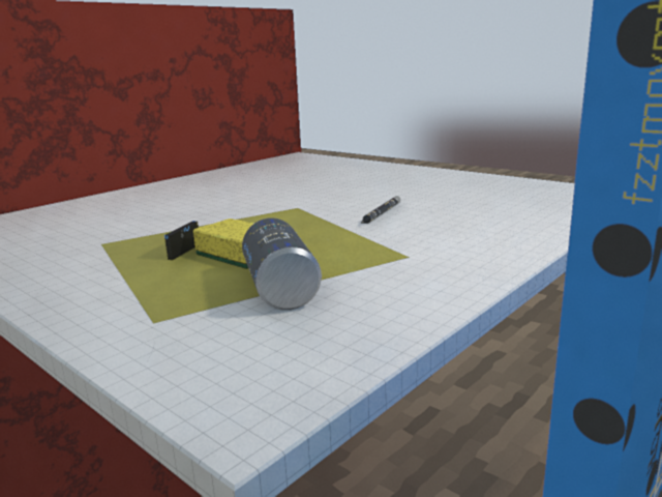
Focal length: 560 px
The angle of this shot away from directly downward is 71°.
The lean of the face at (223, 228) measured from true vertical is 90°.
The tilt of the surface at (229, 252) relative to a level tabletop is 89°.
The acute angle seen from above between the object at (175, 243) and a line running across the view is 70°.
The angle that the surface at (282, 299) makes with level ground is 90°.
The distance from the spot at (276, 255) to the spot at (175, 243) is 0.23 m.
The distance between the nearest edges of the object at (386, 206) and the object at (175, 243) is 0.23 m.
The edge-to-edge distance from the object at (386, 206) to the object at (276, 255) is 0.18 m.
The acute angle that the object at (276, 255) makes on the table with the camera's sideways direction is 75°.
